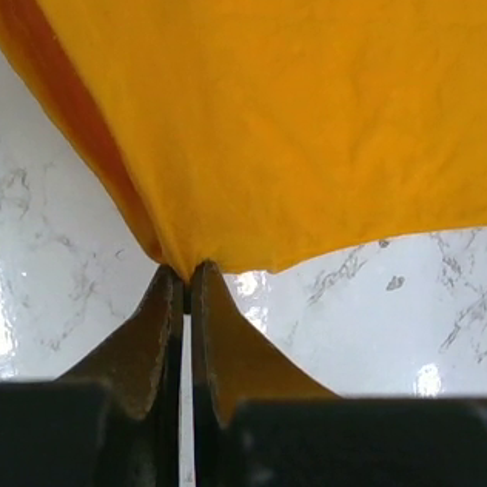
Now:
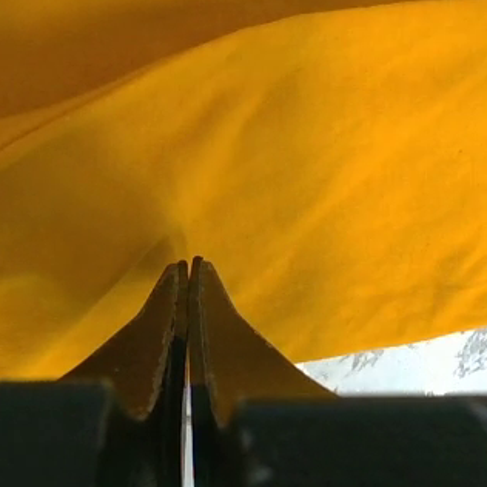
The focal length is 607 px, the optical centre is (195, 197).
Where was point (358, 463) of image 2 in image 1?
on the gripper
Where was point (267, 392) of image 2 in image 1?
on the gripper
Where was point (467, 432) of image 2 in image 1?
on the gripper
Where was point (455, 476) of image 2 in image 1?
on the gripper
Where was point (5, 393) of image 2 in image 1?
on the gripper
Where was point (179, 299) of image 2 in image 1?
on the gripper
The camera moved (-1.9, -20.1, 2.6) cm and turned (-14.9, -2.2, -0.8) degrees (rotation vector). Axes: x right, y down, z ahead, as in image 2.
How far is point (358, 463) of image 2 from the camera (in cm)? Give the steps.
In image 1: it moves with the camera, so can't triangulate
Depth by eye ≈ 3.1 cm
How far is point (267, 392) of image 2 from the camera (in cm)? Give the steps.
In image 1: it moves with the camera, so can't triangulate
Depth by eye ≈ 7.5 cm
